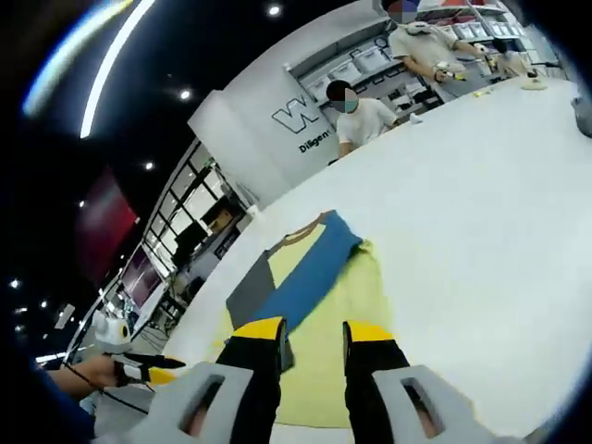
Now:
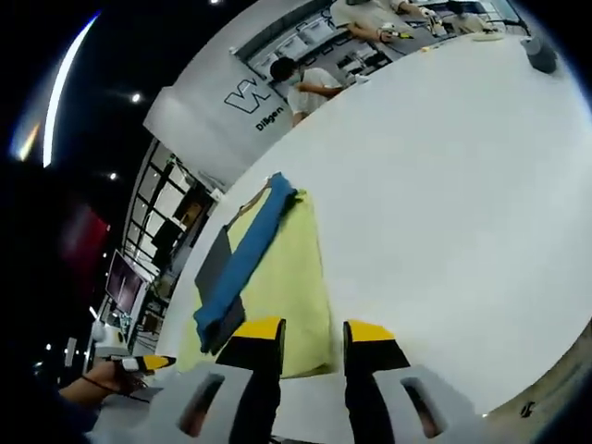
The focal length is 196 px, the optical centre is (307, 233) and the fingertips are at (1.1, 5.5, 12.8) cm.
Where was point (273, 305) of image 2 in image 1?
[326, 360]
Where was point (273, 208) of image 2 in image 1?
[331, 252]
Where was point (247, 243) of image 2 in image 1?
[296, 282]
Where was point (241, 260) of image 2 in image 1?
[289, 299]
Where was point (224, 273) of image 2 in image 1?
[265, 306]
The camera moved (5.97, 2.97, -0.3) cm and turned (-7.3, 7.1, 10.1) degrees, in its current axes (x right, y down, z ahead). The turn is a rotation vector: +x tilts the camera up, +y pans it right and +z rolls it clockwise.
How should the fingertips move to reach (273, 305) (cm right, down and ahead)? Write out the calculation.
Match in image 1: (326, 360)
Lens distortion: too large to triangulate
Estimated depth ≈ 19.7 cm
Right of the camera ≈ -3.6 cm
Down from the camera ≈ 7.7 cm
Offset = (right, down, depth) − fingertips = (-3.6, 7.7, 19.7) − (1.1, 5.5, 12.8) = (-4.7, 2.2, 6.9) cm
Would closing now pinch that exact spot? no
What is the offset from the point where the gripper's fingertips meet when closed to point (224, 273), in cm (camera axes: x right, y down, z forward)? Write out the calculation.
Match in image 1: (265, 306)
Lens distortion: too large to triangulate
Estimated depth ≈ 33.7 cm
Right of the camera ≈ -15.4 cm
Down from the camera ≈ 7.4 cm
Offset = (right, down, depth) − fingertips = (-15.4, 7.4, 33.7) − (1.1, 5.5, 12.8) = (-16.5, 1.9, 20.9) cm
Would closing now pinch that exact spot? no
